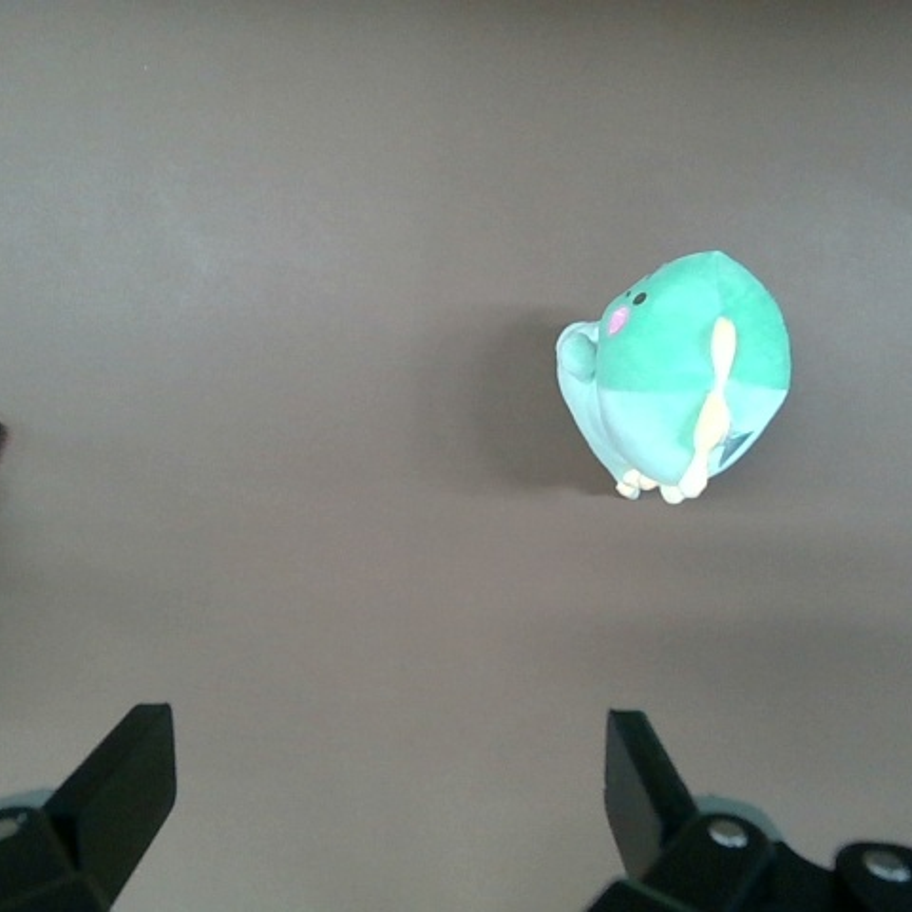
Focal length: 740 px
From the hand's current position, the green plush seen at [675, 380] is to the right.
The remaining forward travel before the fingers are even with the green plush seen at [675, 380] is 0.229 m.
